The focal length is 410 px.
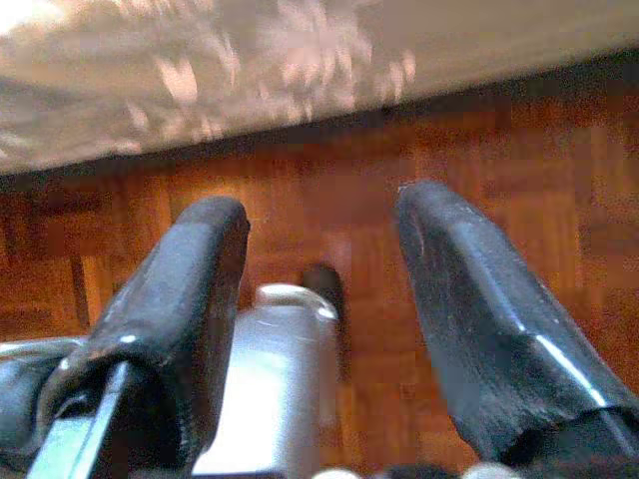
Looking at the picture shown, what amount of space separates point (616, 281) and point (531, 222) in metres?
0.157

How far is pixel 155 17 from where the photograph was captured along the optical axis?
0.947 ft

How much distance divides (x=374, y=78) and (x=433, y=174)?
27.2cm

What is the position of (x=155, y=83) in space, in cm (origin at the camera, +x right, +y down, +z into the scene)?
(-14.4, -13.8, 35.8)

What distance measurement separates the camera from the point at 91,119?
1.360ft

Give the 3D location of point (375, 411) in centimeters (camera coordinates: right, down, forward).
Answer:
(10.3, 29.7, 67.2)

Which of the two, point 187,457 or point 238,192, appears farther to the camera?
point 238,192

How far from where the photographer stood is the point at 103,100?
376 millimetres

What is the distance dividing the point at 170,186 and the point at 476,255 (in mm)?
698

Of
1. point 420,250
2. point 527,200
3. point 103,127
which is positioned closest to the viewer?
point 420,250

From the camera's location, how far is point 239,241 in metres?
0.090

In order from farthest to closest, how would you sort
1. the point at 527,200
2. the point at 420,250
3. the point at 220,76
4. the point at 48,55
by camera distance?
the point at 527,200 → the point at 220,76 → the point at 48,55 → the point at 420,250

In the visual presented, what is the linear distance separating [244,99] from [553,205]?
1.639 feet

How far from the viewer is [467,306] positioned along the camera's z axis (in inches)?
2.53

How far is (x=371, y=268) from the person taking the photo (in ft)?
2.168

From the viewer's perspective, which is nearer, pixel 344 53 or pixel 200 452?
pixel 200 452

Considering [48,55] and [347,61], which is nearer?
[48,55]

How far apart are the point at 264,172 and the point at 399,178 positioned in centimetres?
22.5

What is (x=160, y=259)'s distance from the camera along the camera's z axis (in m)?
0.064

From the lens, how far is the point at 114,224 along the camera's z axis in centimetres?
71.5

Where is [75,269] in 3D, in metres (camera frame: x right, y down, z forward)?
(-0.438, 0.061, 0.727)

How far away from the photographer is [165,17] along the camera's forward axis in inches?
11.41

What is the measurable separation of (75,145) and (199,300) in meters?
0.515
